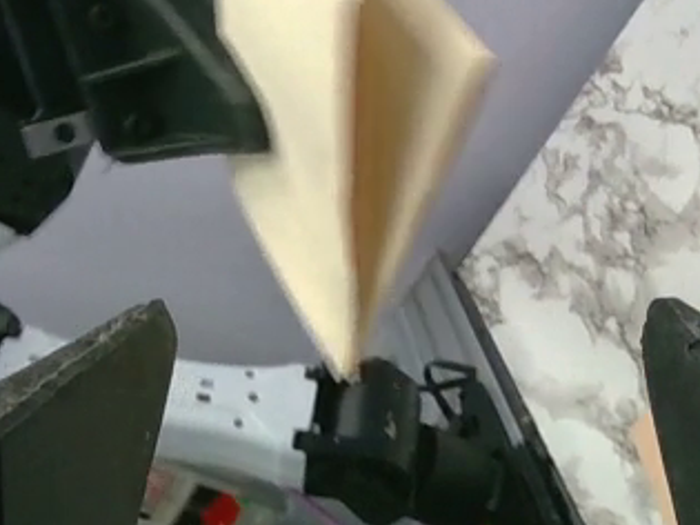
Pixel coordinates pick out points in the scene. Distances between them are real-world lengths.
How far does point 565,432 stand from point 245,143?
0.435 meters

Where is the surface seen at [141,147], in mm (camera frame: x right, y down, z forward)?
(-55, -31, 237)

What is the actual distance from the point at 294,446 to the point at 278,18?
41.1 cm

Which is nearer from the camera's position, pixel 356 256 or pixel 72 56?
pixel 356 256

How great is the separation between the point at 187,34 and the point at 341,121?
7.1cm

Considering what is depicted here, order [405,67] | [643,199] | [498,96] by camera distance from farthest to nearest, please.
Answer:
[498,96]
[643,199]
[405,67]

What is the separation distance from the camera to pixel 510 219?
0.756m

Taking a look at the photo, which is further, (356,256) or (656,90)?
(656,90)

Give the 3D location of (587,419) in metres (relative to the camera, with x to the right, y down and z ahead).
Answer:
(0.153, 0.100, 0.553)

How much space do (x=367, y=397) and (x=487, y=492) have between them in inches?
4.33

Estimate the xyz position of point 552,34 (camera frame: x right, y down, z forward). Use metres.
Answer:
(0.181, -0.204, 0.756)

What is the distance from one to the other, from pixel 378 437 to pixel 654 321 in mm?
405

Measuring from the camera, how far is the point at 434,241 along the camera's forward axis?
0.844m

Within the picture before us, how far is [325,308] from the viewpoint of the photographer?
0.186m

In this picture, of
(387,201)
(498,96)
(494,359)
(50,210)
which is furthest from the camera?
(498,96)

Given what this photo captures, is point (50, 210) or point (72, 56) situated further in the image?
point (50, 210)

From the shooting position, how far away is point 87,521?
4.78 inches

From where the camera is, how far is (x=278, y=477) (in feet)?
1.791

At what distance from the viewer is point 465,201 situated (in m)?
0.825

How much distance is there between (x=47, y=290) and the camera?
0.826 metres

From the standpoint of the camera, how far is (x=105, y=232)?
805 millimetres

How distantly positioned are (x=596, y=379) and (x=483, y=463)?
0.311 ft

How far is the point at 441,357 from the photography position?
760mm
